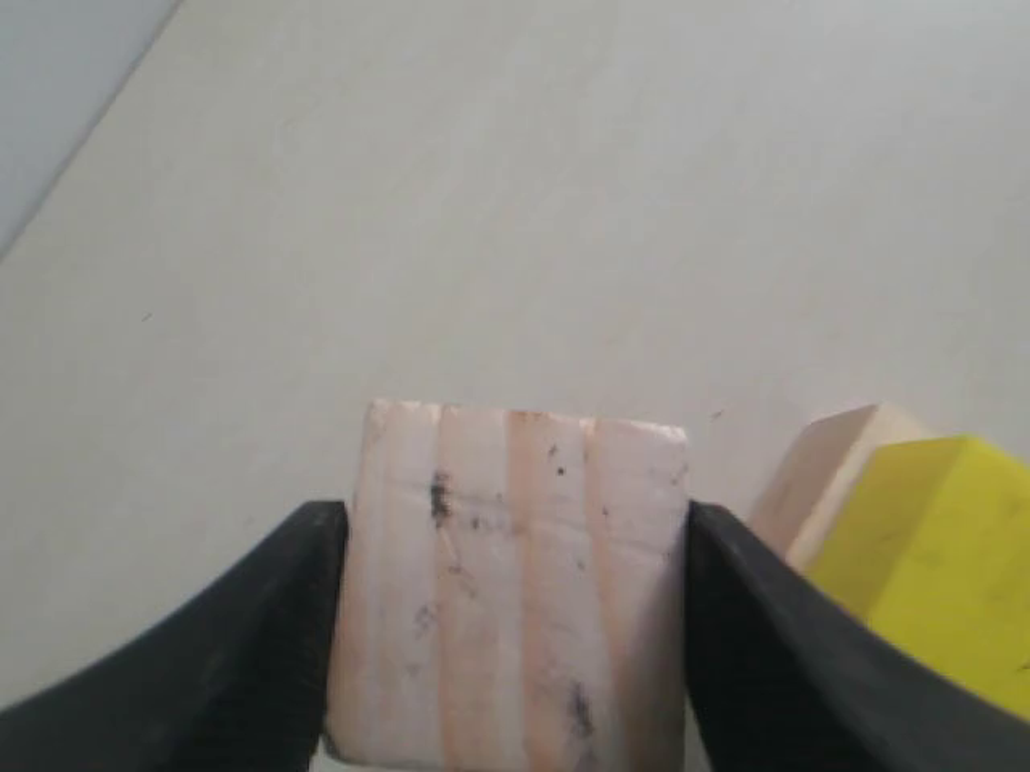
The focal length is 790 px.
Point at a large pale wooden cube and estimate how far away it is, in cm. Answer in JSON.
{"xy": [564, 497], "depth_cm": 10.9}
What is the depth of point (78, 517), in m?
0.36
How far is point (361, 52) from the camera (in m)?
0.39
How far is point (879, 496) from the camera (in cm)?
25.5
